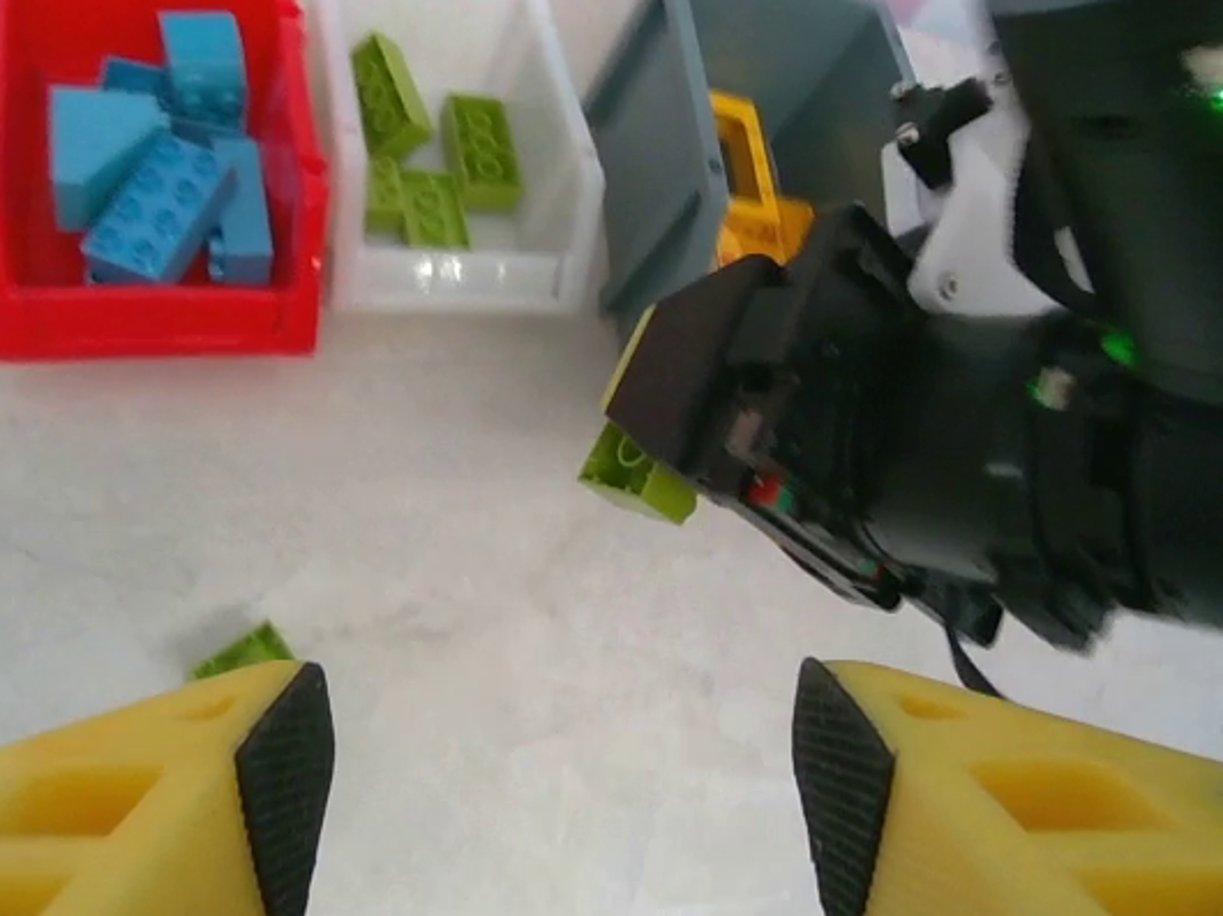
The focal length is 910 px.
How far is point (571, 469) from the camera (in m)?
0.426
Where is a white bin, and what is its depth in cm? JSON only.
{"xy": [469, 24], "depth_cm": 48.4}
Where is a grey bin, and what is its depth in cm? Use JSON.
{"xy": [732, 24], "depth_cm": 52.3}
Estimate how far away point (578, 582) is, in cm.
39.8
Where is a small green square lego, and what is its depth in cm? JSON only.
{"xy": [434, 204], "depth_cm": 46.0}
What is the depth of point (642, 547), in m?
0.419
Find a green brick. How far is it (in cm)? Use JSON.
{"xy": [398, 123], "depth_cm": 45.4}
